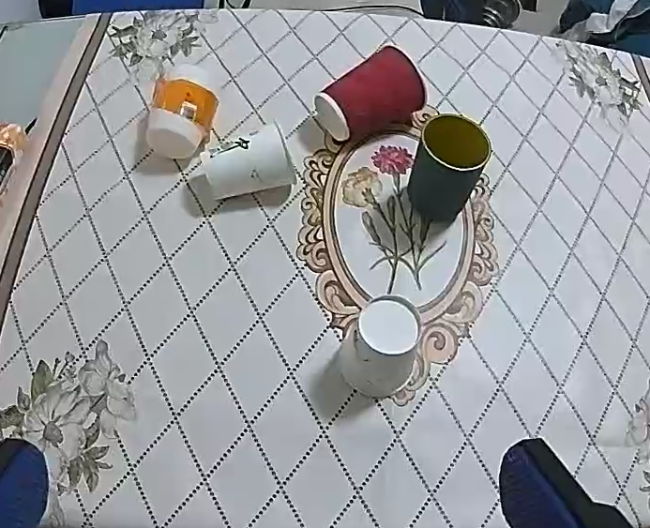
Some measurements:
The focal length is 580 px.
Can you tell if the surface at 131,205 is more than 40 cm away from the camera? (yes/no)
Yes.

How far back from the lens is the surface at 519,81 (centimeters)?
About 73.9 cm.

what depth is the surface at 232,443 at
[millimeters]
About 492 mm.

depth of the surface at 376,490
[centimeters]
About 48.1 cm.

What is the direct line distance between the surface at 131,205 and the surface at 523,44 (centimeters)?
About 59.9 cm.

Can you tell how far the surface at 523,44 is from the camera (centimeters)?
About 78.0 cm.

